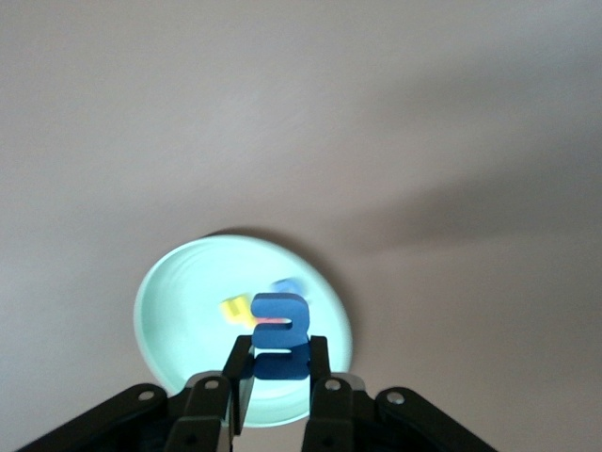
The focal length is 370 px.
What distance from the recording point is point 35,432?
0.460m

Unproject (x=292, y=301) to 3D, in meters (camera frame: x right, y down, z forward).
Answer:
(-0.005, 0.028, 0.145)

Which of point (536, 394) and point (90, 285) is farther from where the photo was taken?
point (90, 285)

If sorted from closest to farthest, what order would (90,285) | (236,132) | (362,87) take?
(362,87) → (236,132) → (90,285)

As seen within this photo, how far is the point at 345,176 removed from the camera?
296 mm

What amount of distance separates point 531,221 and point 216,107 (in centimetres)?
26.6

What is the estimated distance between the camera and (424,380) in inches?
13.48

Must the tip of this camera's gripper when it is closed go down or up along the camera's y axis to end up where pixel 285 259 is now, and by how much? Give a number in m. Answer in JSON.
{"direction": "up", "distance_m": 0.037}

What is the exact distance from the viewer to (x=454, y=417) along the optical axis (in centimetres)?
35.0

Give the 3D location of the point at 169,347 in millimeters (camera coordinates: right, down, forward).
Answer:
(-134, 117, 363)

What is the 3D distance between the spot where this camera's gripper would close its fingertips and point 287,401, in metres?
0.221

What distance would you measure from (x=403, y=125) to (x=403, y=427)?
228 millimetres

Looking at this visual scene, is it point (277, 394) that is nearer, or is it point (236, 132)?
point (236, 132)

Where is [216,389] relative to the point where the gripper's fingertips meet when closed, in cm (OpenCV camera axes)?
(-1.7, -1.2, -5.0)

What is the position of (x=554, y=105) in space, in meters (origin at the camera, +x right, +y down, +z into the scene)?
(0.177, -0.088, 0.256)

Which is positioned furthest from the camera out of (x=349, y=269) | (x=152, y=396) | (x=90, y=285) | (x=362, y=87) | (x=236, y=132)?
(x=90, y=285)

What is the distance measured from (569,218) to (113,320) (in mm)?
431

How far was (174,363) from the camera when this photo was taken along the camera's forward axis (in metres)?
0.366

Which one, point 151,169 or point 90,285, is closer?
point 151,169

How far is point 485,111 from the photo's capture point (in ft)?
0.867

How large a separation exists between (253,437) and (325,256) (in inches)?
9.28

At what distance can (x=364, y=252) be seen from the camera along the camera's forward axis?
0.313m

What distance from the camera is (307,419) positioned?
15.08 inches

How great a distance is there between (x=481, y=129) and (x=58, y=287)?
42.8 cm

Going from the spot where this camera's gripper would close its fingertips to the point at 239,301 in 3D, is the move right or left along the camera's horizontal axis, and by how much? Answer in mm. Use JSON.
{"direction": "left", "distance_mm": 50}

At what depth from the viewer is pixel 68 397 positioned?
0.430m

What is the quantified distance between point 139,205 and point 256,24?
18.7 centimetres
